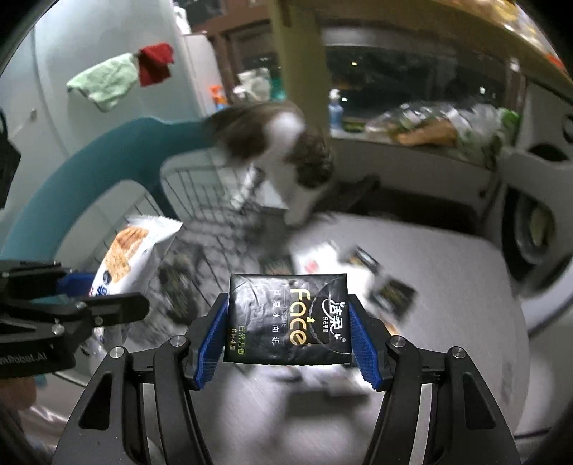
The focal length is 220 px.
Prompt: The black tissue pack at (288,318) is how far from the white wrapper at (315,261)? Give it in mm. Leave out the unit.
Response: 200

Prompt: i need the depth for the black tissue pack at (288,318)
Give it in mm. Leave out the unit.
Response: 102

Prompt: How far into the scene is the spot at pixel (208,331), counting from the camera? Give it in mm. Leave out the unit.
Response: 83

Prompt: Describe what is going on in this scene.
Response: A black gripper with blue pads holds a black packet over a grey surface scattered with small items. Another gripper at the left holds a white and orange packet near a wire basket. The background is blurry, with a window, cloths hanging at the upper left and what looks like a washing machine at the right.

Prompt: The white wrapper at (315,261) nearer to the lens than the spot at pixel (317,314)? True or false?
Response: false

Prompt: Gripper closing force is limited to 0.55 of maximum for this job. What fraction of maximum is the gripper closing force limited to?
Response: 0.55 of maximum

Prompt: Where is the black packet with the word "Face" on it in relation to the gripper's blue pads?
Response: Between the two blue pads

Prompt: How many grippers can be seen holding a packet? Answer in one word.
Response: Two

